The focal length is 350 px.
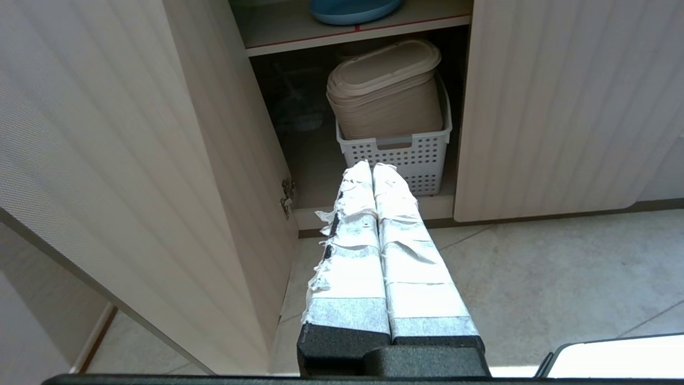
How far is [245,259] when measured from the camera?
24.58 inches

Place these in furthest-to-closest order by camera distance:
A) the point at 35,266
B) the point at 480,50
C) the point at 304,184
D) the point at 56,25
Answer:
1. the point at 304,184
2. the point at 35,266
3. the point at 480,50
4. the point at 56,25

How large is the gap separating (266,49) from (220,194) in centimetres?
31.7

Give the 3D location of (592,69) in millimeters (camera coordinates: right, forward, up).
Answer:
(418, 573, 212)

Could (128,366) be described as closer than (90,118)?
No

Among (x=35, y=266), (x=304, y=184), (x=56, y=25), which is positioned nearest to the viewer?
(x=56, y=25)

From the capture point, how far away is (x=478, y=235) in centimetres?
87.2

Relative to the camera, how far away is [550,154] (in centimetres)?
70.3

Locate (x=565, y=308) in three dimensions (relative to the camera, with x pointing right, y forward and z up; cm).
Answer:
(46.6, 71.7, -23.4)

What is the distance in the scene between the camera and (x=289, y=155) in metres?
1.08

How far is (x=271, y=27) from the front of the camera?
729 mm

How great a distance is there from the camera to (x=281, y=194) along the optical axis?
31.54 inches

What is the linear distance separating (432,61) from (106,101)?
22.95 inches

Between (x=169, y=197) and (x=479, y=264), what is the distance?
68.2 cm

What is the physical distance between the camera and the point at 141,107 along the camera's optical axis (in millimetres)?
399

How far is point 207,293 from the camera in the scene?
1.713 ft

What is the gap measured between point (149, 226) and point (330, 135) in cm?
75.2

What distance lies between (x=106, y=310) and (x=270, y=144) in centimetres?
59.1

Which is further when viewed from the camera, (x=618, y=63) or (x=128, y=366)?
(x=128, y=366)

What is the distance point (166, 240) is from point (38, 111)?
0.653ft

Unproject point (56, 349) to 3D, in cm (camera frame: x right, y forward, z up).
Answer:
(-60.9, 72.8, -32.5)

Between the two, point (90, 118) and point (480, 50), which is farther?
point (480, 50)

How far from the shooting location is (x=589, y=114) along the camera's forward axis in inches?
24.96
